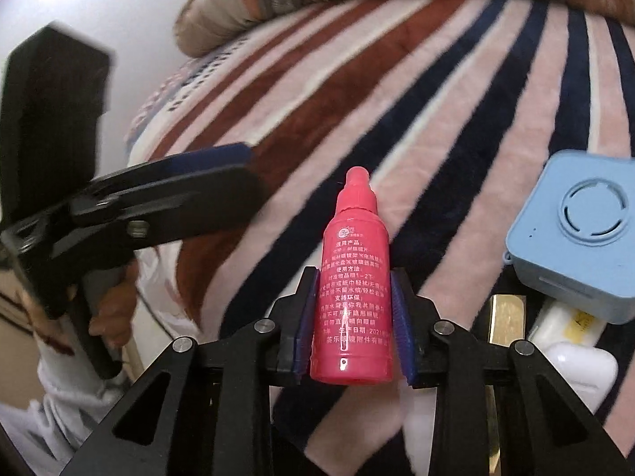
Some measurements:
**Question:** Determine whether the pink spray bottle is narrower than 2 cm.
A. Yes
B. No
**Answer:** B.

**Question:** What's the distance to the pink spray bottle from the camera position?
A. 5.7 cm
B. 10.8 cm
**Answer:** B.

